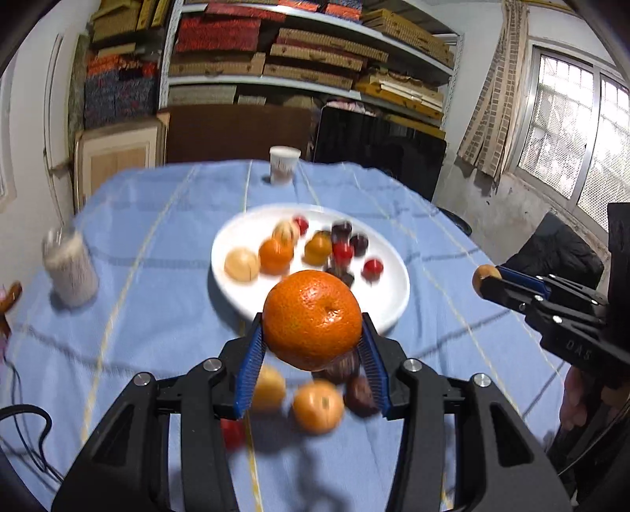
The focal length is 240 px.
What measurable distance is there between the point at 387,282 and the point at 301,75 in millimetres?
1335

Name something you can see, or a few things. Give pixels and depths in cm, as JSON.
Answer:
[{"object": "white plate", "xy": [389, 310], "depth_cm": 26.8}, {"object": "tabletop", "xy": [149, 220], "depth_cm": 35.9}]

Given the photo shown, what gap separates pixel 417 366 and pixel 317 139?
1405 mm

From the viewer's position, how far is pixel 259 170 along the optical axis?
2.051ft

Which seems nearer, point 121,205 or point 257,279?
point 257,279

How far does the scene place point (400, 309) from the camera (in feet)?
0.838

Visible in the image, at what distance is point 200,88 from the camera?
3.280 ft

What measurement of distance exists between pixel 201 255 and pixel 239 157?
1.132 m

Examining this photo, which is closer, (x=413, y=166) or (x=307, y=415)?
(x=307, y=415)

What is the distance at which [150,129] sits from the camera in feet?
3.144

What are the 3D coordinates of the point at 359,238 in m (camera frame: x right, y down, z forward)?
(0.072, -0.032, 0.360)

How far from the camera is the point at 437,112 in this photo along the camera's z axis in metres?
1.354

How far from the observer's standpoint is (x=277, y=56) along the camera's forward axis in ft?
3.260

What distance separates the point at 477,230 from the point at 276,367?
1.727 metres

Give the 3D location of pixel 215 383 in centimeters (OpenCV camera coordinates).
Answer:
(-3.1, 4.0, 6.7)

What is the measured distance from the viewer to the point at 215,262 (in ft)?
0.843

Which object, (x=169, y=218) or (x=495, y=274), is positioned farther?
(x=169, y=218)

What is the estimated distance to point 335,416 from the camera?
0.160 meters
